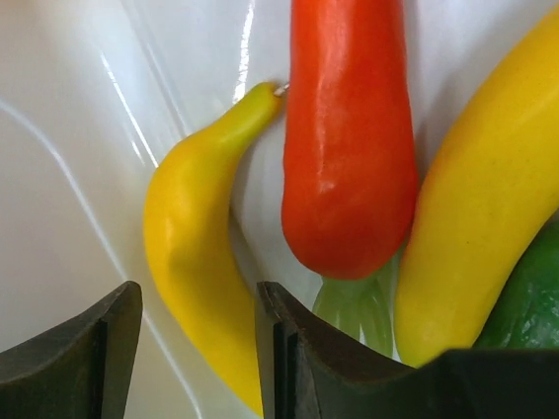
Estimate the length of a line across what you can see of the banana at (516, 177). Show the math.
Actual span ≈ 3.1 cm
Edge pixels: (452, 127), (556, 209)
Apparent span = √((556 − 452)² + (209 − 127)²) = 132 px
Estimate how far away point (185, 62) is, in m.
0.162
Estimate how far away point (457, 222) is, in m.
0.112
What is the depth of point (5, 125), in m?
0.158
